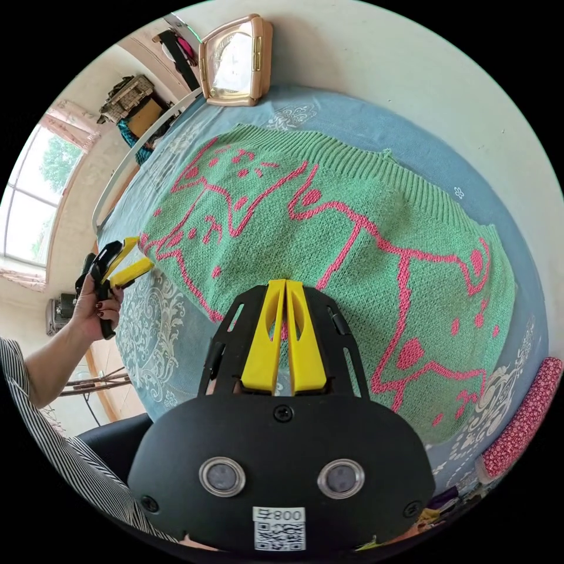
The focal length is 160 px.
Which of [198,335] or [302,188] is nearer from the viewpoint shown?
[302,188]

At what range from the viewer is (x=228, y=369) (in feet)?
0.204

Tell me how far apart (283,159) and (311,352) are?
23.9 centimetres

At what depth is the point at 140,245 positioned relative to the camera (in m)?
0.221

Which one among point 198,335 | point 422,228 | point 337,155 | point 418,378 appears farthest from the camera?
point 198,335

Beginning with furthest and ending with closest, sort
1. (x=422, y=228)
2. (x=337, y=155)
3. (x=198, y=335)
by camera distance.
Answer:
(x=198, y=335) > (x=337, y=155) > (x=422, y=228)

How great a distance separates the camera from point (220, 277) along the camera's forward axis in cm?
17.9

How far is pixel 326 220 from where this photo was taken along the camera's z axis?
161 mm

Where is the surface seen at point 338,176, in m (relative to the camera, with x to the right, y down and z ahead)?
(0.066, -0.135, 0.171)

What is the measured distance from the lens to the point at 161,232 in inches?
8.54

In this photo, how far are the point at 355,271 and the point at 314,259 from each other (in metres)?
0.042

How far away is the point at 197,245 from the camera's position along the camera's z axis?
19.8cm

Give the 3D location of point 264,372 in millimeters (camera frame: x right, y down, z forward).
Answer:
(-9, 36, 62)

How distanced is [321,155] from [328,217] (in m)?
0.105

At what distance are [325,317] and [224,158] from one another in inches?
11.52

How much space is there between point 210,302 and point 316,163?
0.222m

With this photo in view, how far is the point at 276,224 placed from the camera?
174mm

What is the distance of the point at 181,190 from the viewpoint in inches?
8.95

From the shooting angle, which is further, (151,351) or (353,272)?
(151,351)

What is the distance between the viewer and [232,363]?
0.212 feet

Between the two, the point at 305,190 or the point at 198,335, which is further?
the point at 198,335

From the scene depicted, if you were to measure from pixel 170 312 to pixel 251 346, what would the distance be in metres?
0.263

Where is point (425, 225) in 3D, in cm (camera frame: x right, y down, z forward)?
(16.4, -6.9, 14.1)
